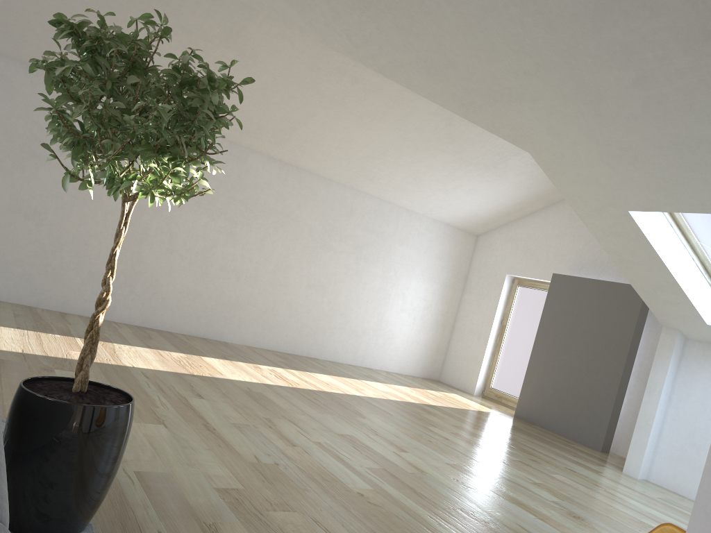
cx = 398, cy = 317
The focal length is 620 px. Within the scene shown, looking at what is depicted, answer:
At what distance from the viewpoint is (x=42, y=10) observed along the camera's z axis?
248 inches

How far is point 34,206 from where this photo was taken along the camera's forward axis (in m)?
7.41

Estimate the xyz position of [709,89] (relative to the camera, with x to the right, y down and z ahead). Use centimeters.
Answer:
(187, -136, 369)

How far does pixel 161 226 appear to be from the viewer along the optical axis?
27.1ft

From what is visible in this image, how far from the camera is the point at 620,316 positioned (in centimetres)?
823

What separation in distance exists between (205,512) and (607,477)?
478 centimetres

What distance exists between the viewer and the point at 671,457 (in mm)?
6756

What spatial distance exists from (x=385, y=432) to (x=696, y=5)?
4087 millimetres

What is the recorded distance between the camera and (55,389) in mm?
2385

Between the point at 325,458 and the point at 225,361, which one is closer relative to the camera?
the point at 325,458

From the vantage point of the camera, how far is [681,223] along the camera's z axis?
5677mm

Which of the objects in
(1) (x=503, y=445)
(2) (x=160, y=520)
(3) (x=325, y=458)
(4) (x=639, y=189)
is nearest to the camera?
(2) (x=160, y=520)

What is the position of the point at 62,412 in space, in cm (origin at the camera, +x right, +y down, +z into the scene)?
(-122, 34, 223)

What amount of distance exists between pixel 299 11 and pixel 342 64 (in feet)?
4.90

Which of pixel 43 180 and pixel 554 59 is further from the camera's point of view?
pixel 43 180

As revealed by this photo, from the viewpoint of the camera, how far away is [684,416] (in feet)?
22.1

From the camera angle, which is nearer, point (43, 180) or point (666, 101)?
point (666, 101)

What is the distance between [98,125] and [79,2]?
5283 mm

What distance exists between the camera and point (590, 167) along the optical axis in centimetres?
506

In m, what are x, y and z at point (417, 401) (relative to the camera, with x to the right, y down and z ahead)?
(0.26, 1.12, 8.22)

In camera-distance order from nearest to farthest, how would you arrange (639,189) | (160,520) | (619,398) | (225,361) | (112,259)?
1. (112,259)
2. (160,520)
3. (639,189)
4. (225,361)
5. (619,398)

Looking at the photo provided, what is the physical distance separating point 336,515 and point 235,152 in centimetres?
655

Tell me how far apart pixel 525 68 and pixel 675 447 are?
4482 mm
